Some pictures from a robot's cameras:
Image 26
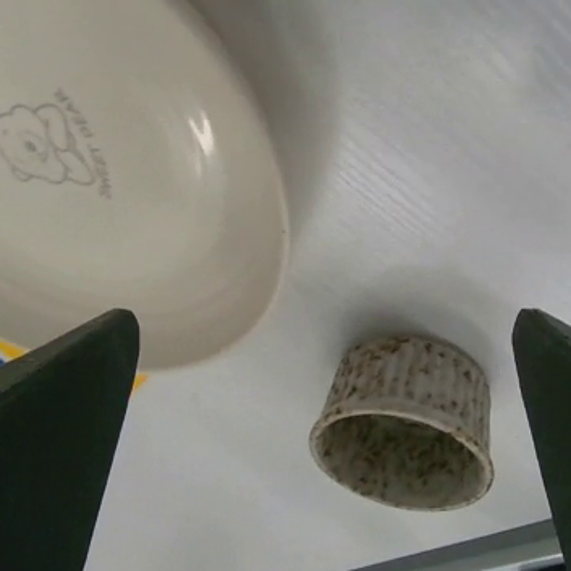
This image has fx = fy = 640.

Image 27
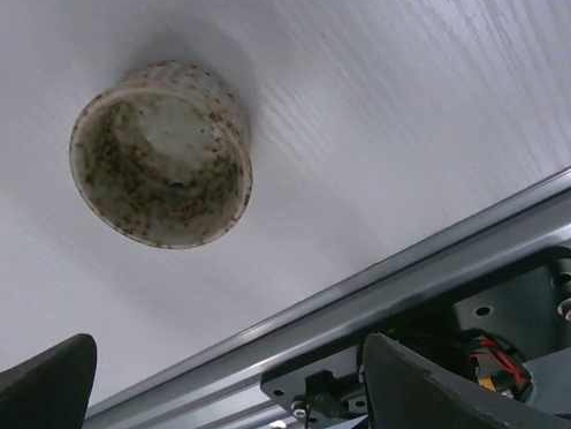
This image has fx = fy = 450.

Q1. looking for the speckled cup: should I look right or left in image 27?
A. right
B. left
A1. B

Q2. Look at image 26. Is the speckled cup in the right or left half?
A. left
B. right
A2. B

